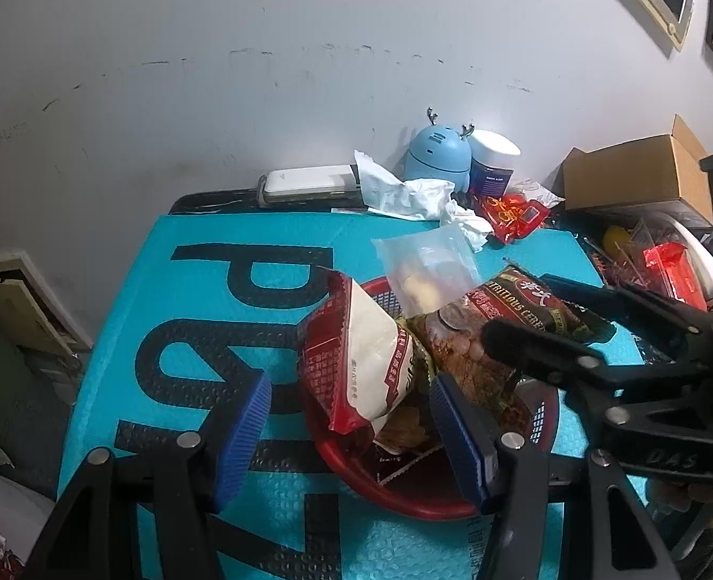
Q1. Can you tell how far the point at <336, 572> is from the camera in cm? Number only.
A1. 15.0

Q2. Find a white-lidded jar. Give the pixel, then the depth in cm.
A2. <494, 162>, 37.6 centimeters

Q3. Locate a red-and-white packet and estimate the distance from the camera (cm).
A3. <354, 358>, 13.7 centimeters

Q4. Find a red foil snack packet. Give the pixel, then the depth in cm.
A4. <513, 215>, 37.3 centimeters

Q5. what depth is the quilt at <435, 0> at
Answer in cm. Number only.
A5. Not found.

